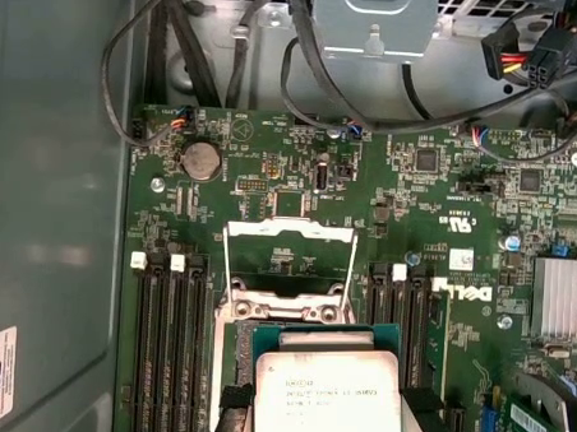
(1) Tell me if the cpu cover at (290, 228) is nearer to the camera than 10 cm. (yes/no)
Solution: No
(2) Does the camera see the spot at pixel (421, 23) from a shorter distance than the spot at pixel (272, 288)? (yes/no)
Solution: Yes
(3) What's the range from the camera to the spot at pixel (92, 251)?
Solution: 24.2 cm
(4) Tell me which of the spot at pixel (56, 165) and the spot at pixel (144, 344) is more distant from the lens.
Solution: The spot at pixel (144, 344)
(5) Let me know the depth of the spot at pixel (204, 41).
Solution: 29.4 cm
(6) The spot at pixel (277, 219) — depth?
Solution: 26.5 cm
